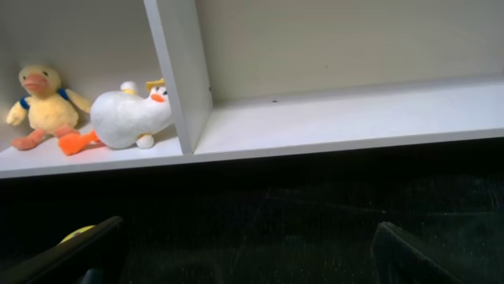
Give the two-axis move, ignoring depth, that centers the gripper on the divider @ (182, 72). Answer in centimetres.
Answer:
Left 8.3 centimetres / up 0.7 centimetres
How far ahead of your fingertips is the divider @ (182, 72), counting only the way the gripper faces? Answer in centimetres.
Answer:
~22.6 centimetres
